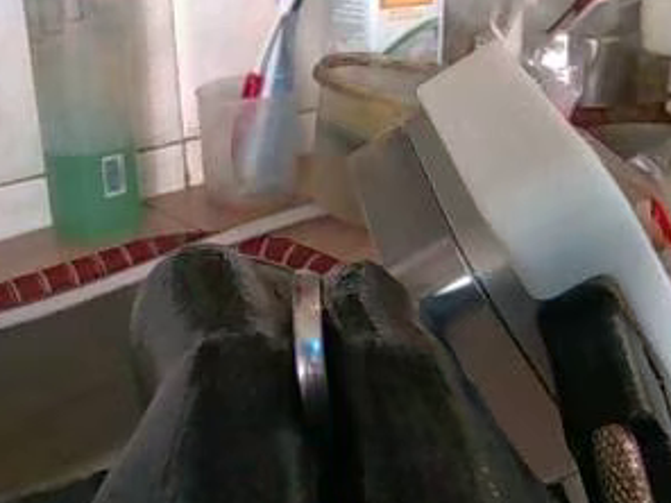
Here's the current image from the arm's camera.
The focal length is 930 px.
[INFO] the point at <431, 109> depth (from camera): 12.2 centimetres.
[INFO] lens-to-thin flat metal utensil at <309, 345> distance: 8.4 centimetres.
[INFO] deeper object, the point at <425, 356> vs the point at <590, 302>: The point at <590, 302>.
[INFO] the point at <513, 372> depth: 11.8 centimetres.
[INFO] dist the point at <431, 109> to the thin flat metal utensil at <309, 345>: 4.8 centimetres.
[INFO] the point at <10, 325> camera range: 49.8 centimetres.
